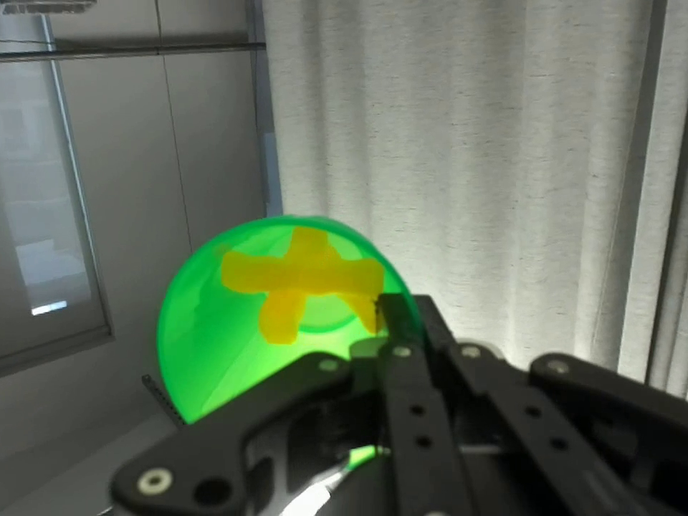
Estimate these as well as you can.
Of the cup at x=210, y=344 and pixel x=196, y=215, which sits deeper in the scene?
Of the cup at x=210, y=344 and pixel x=196, y=215, the more remote from the camera is pixel x=196, y=215.
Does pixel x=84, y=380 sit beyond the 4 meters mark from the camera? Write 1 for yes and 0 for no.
0
